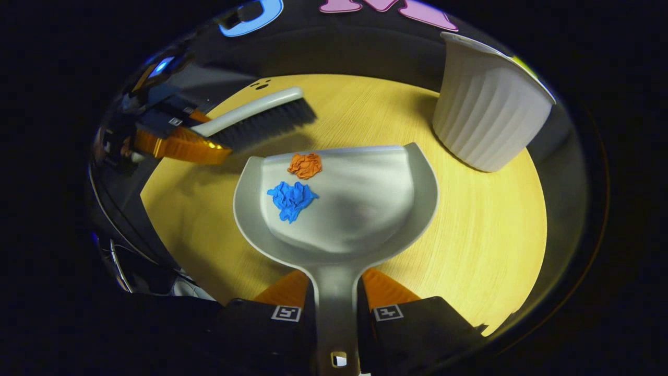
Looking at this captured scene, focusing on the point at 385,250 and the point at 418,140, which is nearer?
the point at 385,250

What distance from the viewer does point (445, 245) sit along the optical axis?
0.170m

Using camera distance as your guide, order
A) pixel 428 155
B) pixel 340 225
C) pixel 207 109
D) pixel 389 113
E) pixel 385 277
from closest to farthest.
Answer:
pixel 385 277
pixel 340 225
pixel 428 155
pixel 389 113
pixel 207 109

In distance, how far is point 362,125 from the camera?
11.33 inches

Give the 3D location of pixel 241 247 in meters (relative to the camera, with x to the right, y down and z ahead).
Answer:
(-0.132, 0.088, 0.197)

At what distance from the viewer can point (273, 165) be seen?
195 millimetres

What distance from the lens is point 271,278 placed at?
17.3cm

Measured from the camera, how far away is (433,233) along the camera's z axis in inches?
7.11

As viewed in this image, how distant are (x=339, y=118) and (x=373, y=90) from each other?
0.182 meters

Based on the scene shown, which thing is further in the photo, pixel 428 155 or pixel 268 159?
pixel 428 155

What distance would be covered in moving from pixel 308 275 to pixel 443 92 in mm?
333

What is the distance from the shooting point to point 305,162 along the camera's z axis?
0.615 feet

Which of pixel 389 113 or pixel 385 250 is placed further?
pixel 389 113

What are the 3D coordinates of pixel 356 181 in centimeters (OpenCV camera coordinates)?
(2.3, -1.3, 17.8)

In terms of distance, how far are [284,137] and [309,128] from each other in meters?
0.051

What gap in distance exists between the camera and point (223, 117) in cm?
13.2

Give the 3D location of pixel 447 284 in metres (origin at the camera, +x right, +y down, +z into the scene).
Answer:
(0.141, 0.131, 0.142)

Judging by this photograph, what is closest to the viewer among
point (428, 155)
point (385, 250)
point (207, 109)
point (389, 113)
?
point (385, 250)

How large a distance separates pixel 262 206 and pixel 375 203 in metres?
0.127

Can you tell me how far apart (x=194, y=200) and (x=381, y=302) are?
1.163 feet

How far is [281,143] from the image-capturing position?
285mm

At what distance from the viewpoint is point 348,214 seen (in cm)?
16.9

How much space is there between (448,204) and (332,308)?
20.7 cm
